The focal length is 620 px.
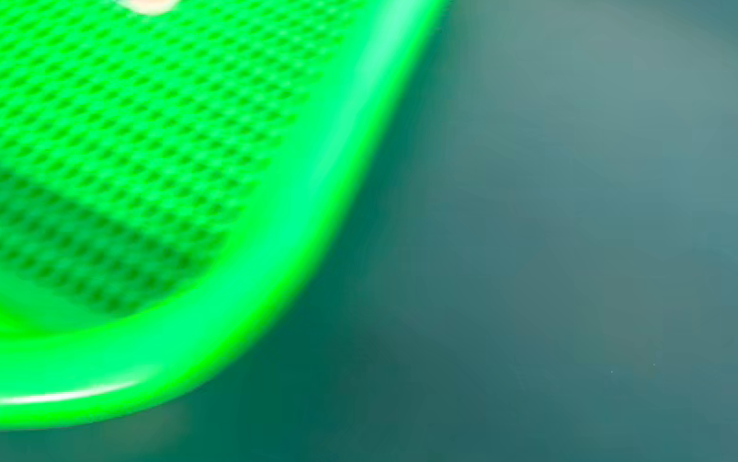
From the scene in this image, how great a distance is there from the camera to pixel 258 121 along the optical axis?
0.26m

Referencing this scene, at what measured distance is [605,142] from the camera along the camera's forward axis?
0.881 ft

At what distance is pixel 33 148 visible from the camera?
246mm

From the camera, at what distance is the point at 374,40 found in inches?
6.33

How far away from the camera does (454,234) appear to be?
24.5 cm

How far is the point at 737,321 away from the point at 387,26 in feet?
0.61

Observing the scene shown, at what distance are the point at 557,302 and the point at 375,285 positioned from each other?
0.07 meters

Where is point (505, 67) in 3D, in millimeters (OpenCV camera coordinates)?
(65, -72, 280)

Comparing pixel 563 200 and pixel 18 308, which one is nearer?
pixel 18 308

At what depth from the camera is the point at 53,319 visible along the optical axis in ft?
0.73

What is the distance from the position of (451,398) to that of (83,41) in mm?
204

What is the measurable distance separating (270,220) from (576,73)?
0.650 ft

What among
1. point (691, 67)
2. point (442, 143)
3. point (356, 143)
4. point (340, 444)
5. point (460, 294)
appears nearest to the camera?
point (356, 143)

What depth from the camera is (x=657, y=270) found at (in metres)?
0.25

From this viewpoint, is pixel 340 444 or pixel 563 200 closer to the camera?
pixel 340 444

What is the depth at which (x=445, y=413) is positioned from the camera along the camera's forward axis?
0.22 m

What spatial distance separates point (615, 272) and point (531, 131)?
0.07 meters

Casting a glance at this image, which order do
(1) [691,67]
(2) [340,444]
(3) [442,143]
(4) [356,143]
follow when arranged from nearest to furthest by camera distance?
1. (4) [356,143]
2. (2) [340,444]
3. (3) [442,143]
4. (1) [691,67]

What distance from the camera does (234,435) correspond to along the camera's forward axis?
21.2cm

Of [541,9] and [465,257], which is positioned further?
[541,9]

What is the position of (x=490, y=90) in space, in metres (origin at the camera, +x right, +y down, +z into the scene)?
(0.056, -0.060, 0.274)

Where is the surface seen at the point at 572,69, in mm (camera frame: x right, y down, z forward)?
(98, -73, 284)

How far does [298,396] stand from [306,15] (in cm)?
15.8
